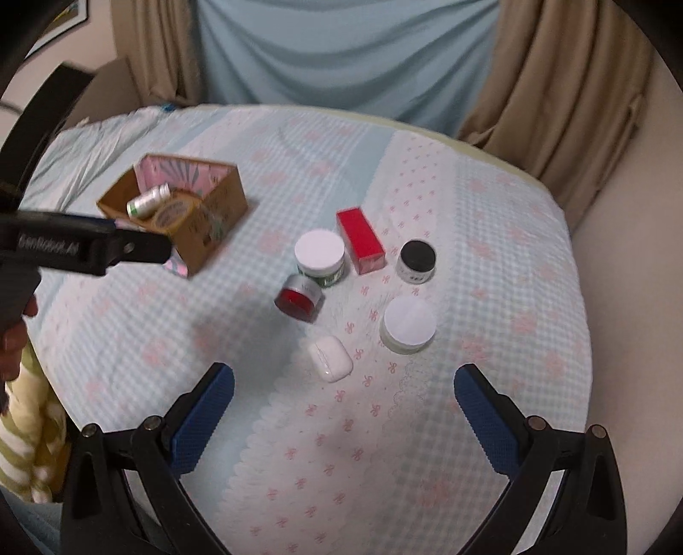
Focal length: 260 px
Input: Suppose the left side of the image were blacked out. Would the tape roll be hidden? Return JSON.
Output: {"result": "yes"}
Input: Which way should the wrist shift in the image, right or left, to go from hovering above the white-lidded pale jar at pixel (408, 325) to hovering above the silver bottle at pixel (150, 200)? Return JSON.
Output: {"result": "left"}
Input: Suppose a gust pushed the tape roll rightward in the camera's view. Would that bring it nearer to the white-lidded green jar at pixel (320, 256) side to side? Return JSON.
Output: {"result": "yes"}
